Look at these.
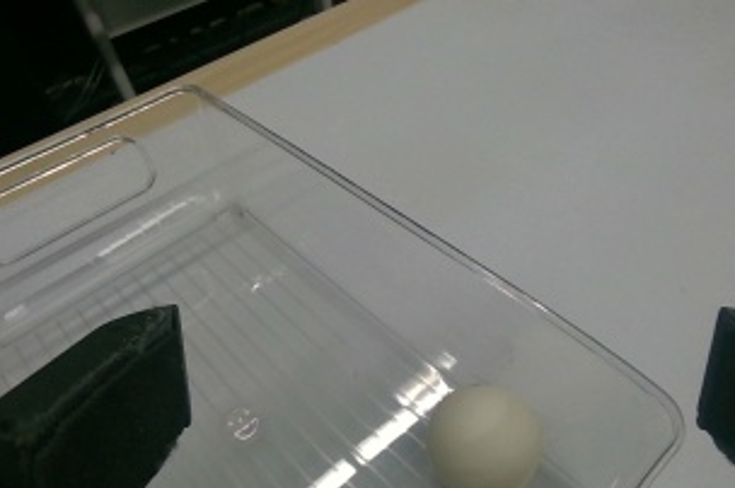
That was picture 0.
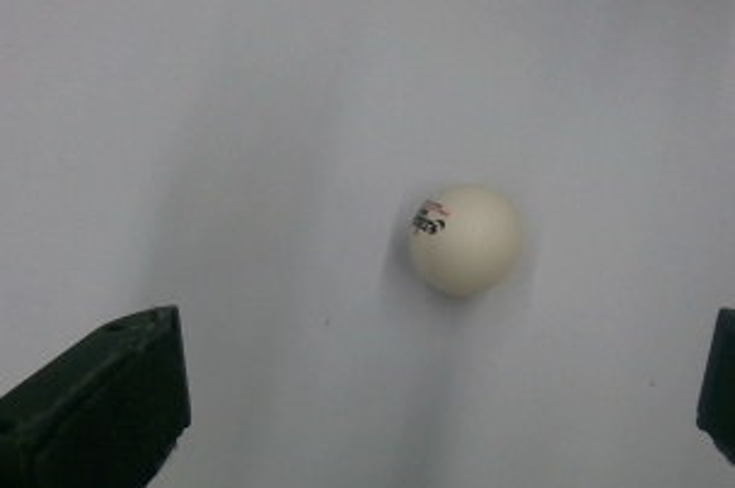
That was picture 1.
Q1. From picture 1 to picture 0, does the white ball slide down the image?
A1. Yes.

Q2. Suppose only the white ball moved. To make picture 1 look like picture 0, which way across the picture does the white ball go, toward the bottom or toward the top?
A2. Toward the bottom.

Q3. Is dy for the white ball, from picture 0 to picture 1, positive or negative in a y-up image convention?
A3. Positive.

